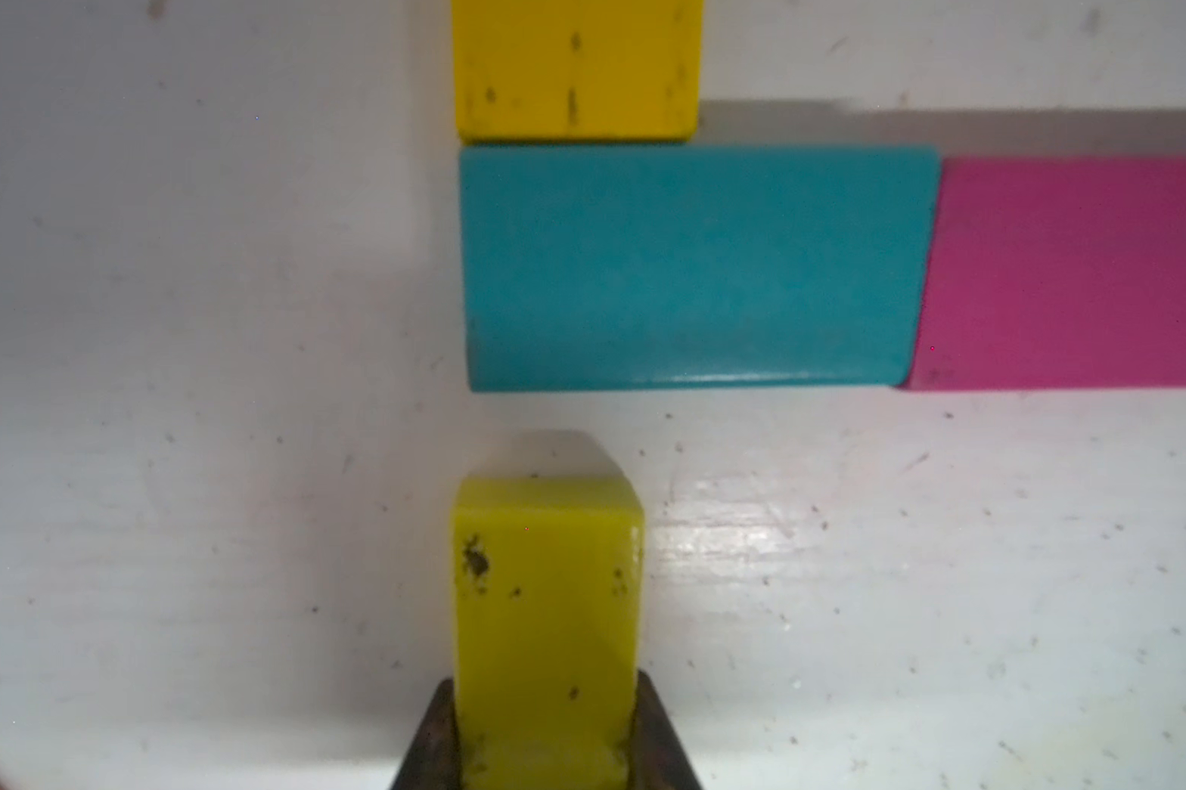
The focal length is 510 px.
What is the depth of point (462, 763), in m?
0.078
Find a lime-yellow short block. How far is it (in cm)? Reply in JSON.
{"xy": [547, 579], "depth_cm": 7.2}
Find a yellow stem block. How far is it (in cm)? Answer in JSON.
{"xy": [575, 51], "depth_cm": 5.8}
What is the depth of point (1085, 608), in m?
0.088
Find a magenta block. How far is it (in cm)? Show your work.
Location: (1097, 273)
Endpoints: (1080, 158), (1081, 388)
Apparent span = sqrt((1081 - 1080)^2 + (388 - 158)^2) = 230 px
True span ≈ 2.7 cm
Distance from the camera = focal length * true span / apparent span = 510 * 2.7 / 230 = 6.0 cm
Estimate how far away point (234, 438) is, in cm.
8.0
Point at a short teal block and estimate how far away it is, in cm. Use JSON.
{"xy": [688, 269], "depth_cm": 6.2}
